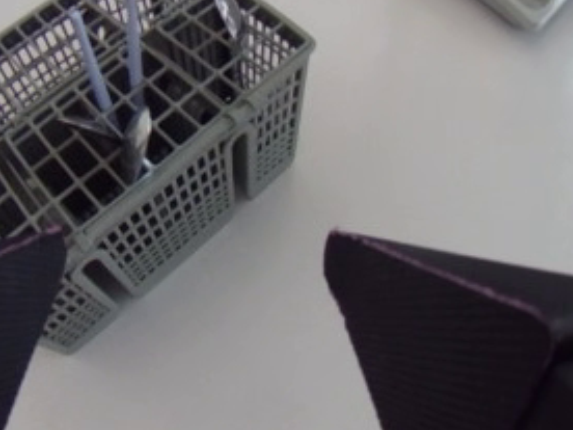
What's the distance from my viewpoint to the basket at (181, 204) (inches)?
Roughly 9.6 in from the viewpoint.
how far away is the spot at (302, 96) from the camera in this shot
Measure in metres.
It's 0.270 m away.
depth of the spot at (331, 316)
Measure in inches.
The camera is 11.7 in from the spot at (331, 316).
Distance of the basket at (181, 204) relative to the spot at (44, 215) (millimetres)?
Around 76 mm, point to point.
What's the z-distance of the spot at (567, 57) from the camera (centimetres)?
The camera is 40.3 cm from the spot at (567, 57).
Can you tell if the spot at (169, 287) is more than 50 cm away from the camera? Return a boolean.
false
